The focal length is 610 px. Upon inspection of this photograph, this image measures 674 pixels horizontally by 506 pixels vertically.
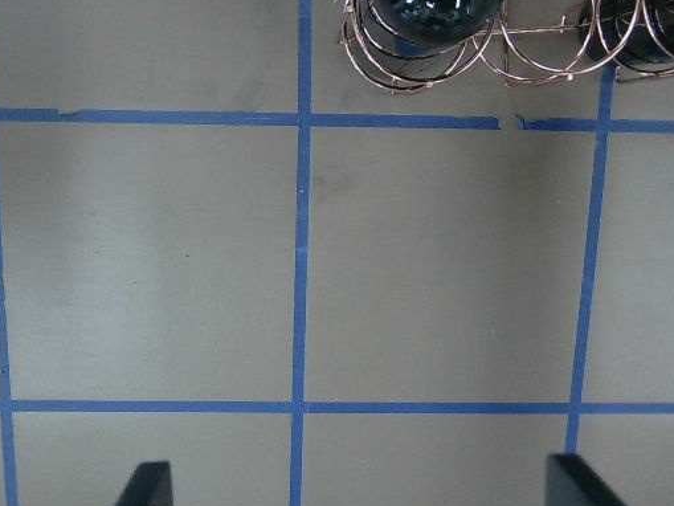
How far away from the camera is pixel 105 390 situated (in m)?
0.509

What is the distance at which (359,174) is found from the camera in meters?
0.488

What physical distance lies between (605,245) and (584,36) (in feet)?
0.551

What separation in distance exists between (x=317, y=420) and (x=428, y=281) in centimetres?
15.2

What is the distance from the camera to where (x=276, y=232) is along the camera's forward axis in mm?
493

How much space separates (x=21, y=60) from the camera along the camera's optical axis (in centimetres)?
45.4

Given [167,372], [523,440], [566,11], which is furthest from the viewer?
[523,440]

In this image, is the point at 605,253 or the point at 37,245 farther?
the point at 605,253

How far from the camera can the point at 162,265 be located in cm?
49.2

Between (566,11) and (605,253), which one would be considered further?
(605,253)

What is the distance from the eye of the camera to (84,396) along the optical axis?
0.508m

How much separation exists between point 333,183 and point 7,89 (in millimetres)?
261

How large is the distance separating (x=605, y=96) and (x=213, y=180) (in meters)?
0.317

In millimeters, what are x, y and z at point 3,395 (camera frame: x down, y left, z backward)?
(119, 280, -504)

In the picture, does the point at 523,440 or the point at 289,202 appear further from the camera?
the point at 523,440

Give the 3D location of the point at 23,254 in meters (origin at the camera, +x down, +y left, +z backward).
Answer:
(0.002, 0.252, -0.482)

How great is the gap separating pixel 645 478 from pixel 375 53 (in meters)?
0.440

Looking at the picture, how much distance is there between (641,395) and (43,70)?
561mm

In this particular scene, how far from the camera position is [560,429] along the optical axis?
0.543 m

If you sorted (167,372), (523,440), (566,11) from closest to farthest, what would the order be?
(566,11) → (167,372) → (523,440)

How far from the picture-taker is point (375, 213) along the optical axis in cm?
49.5

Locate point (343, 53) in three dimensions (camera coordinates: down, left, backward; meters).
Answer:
(-0.154, -0.005, -0.470)

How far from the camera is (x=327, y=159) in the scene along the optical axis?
48.4 centimetres
